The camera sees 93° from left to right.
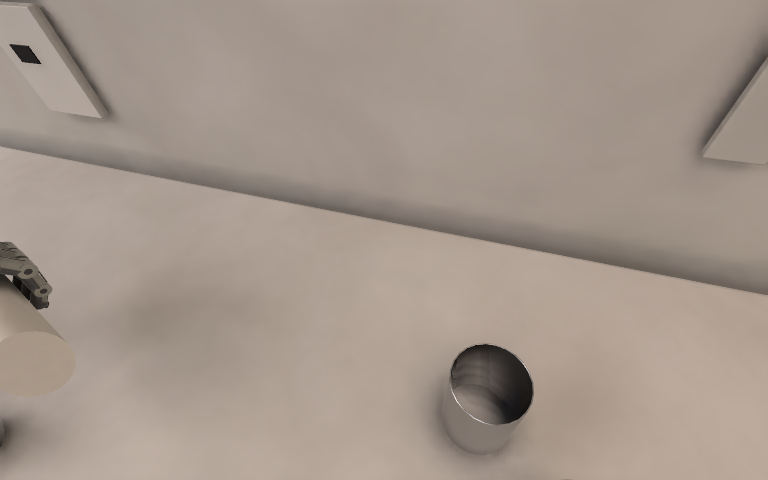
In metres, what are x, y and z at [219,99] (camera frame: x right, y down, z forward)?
(-0.362, -0.309, 0.803)

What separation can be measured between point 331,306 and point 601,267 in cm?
53.3

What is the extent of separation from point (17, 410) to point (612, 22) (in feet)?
3.493

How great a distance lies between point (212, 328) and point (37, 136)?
102.1 centimetres

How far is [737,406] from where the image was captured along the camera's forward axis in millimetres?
539

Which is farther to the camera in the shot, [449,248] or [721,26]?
[449,248]

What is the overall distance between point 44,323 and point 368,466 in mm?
479

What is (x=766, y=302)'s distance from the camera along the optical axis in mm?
651

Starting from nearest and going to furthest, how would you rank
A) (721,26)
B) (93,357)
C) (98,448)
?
1. (721,26)
2. (98,448)
3. (93,357)

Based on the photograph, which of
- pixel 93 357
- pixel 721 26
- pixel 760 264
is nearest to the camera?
pixel 721 26

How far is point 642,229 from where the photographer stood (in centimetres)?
71.0

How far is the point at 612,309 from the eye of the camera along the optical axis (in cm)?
65.6

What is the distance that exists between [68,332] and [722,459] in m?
1.068

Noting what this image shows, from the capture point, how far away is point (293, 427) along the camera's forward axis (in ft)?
1.798

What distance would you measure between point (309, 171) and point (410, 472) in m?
0.650

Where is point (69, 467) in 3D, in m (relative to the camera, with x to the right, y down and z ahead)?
(-0.453, 0.328, 0.526)

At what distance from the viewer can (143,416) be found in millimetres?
569

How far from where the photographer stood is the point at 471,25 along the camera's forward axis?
1.798ft

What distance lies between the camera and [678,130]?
564 millimetres

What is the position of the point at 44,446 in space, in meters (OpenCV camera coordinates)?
(-0.509, 0.309, 0.546)

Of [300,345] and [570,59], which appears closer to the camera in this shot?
[570,59]

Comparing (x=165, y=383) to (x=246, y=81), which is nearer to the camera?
(x=165, y=383)

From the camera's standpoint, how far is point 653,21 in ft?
1.574
